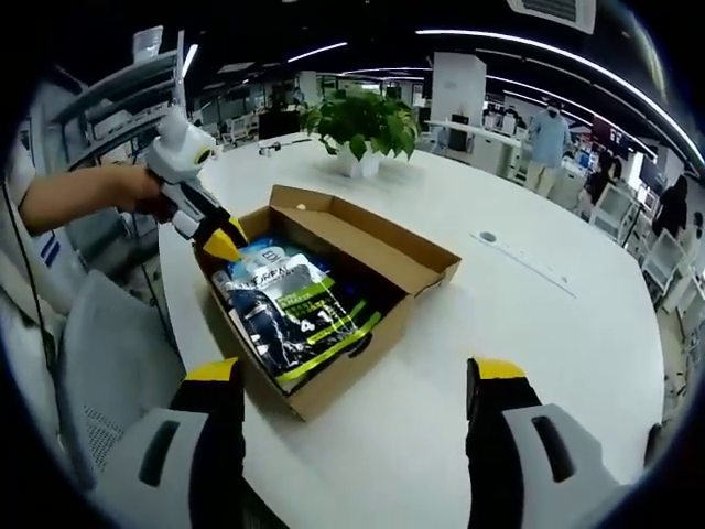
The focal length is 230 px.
the surface at 257,356 observed depth: 19.3 centimeters
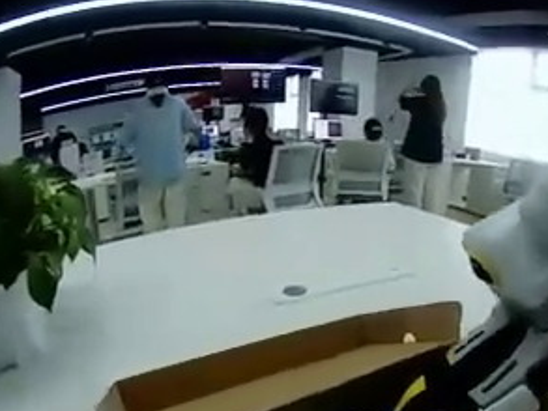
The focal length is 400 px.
the surface at 178,240 observed depth: 99.8 centimeters
